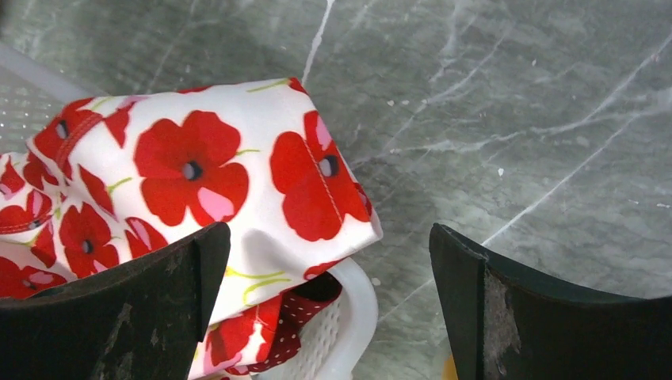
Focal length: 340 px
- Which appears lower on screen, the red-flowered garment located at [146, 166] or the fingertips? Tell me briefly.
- The fingertips are lower in the photo.
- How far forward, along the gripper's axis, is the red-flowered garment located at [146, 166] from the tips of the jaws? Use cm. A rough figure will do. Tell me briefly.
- Roughly 4 centimetres ahead of the tips.
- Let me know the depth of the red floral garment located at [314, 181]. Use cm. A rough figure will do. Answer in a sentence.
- That's 16 centimetres.
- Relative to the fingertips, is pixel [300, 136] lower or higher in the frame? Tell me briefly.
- In the frame, pixel [300, 136] appears higher than the fingertips.
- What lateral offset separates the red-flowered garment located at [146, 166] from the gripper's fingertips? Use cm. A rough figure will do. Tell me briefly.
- Around 9 centimetres to the left.
